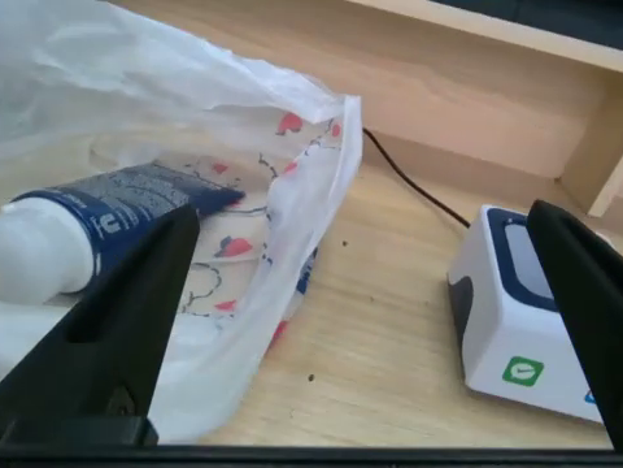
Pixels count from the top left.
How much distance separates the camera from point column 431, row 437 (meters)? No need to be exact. Depth: 0.22 m.
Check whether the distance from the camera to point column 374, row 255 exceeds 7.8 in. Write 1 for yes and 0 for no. 1
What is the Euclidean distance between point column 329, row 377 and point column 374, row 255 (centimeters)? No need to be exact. I get 13 cm.
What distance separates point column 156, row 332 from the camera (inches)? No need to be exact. Close to 4 in.
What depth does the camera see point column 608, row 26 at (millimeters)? I'd estimate 508 mm.
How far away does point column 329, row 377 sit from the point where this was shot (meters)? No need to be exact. I'd say 0.24 m.
